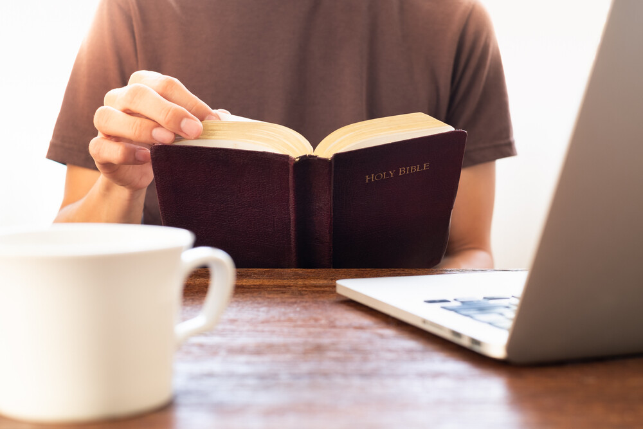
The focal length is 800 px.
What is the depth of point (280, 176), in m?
0.608
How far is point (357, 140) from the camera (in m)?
0.609
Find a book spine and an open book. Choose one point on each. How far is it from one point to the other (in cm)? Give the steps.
Book spine: at (314, 211), depth ≈ 63.0 cm
Open book: at (316, 190), depth ≈ 62.0 cm
Difference across the image ≈ 1.6 cm
Depth difference = 63.0 - 62.0 = 1.0 cm
Total distance = √(difference across the image² + depth difference²) = √(1.6² + 1.0²) = 1.9 cm
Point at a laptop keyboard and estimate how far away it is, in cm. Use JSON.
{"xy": [484, 309], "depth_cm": 44.0}
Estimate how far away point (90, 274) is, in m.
0.338
